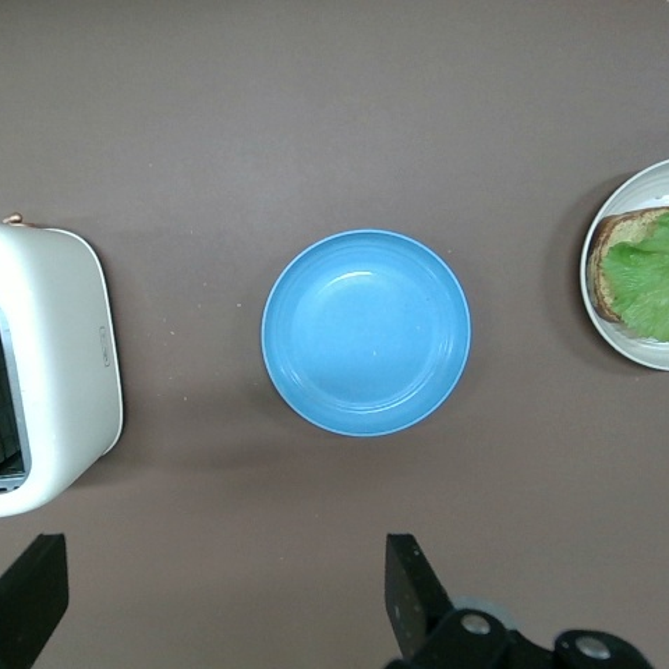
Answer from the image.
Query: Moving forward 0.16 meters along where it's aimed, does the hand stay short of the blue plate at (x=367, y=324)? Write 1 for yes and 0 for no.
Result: 1
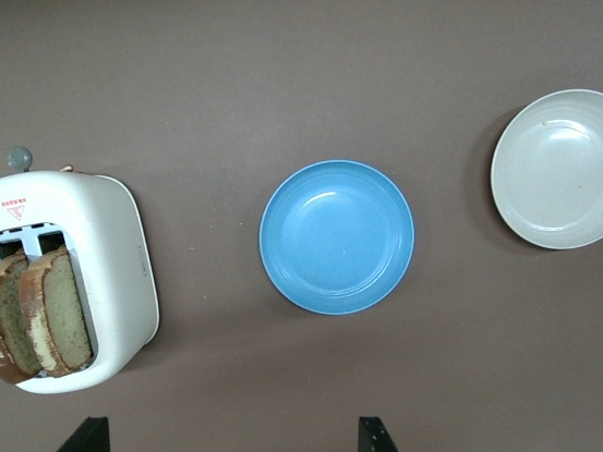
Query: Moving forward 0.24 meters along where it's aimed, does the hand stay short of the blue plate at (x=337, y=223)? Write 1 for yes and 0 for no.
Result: 1
